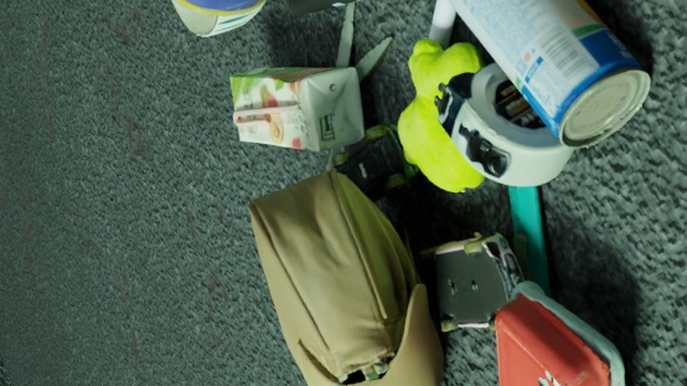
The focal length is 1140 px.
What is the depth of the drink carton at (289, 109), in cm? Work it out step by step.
Edge pixels: (232, 110), (362, 109)
Physical size ≈ 9.2 cm
Size in the image = √((362 − 232)² + (110 − 109)²) = 130 px
Distance from the camera = focal length × physical size ÷ size in the image = 1140 × 9.2 ÷ 130 = 80.7 cm
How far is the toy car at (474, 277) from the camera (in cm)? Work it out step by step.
Edge pixels: (432, 292), (522, 274)
Physical size ≈ 5.5 cm
Size in the image = √((522 − 432)² + (292 − 274)²) = 92 px
Distance from the camera = focal length × physical size ÷ size in the image = 1140 × 5.5 ÷ 92 = 68.2 cm
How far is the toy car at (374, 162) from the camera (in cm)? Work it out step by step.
Edge pixels: (333, 168), (398, 134)
Physical size ≈ 4.8 cm
Size in the image = √((398 − 333)² + (168 − 134)²) = 73 px
Distance from the camera = focal length × physical size ÷ size in the image = 1140 × 4.8 ÷ 73 = 75.0 cm
